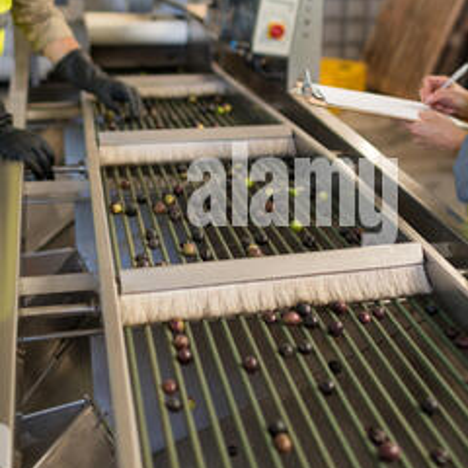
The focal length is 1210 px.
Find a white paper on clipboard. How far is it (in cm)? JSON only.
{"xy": [367, 102], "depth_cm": 220.0}
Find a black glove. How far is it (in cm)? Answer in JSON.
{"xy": [98, 82], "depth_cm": 280.2}
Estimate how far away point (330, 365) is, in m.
1.836
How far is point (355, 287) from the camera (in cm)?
196.7
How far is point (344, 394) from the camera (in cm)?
179.8
